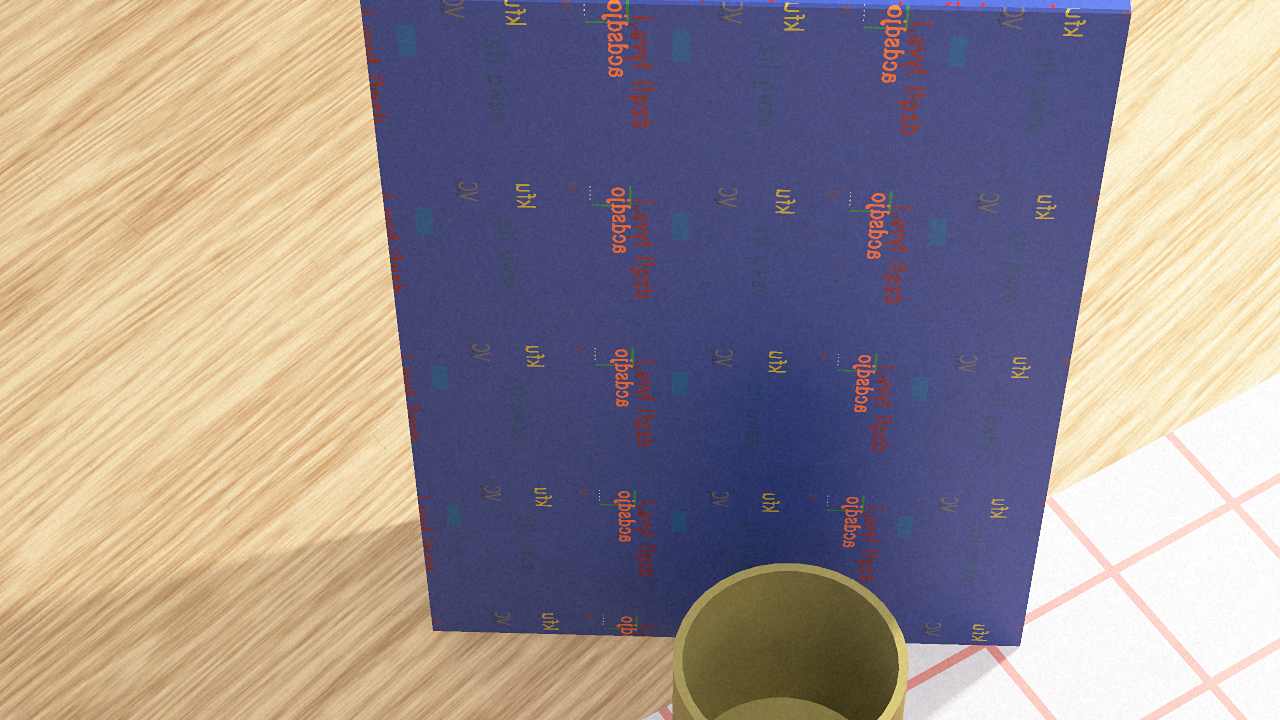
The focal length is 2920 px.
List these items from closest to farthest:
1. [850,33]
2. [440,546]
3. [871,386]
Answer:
[850,33], [871,386], [440,546]

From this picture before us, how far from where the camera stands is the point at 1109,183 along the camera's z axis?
3.689ft

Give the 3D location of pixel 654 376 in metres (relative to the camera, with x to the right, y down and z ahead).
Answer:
(0.004, 0.005, 0.880)

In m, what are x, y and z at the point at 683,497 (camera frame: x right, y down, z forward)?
(0.014, 0.044, 0.929)

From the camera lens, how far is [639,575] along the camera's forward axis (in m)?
0.96

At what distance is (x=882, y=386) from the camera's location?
2.888ft

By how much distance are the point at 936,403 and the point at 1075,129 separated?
0.13 m

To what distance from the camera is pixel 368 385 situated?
3.498 feet

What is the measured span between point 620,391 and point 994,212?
13.7 centimetres

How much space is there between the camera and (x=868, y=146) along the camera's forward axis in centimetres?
79.6

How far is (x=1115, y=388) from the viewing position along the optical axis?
3.487 ft

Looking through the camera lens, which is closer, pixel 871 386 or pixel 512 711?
pixel 871 386

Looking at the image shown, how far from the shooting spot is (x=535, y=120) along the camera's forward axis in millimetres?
793

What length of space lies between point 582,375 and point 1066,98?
0.598ft

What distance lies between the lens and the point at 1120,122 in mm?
1144

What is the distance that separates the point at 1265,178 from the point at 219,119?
16.08 inches

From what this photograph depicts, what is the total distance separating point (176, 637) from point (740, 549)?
200 millimetres

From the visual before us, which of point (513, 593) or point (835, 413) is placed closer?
point (835, 413)

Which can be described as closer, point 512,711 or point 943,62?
point 943,62

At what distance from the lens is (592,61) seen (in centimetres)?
77.4

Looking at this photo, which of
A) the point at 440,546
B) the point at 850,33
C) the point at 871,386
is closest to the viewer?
the point at 850,33

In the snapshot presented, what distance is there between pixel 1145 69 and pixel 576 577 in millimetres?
350

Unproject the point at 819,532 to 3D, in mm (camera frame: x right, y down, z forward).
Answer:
(58, 56, 942)
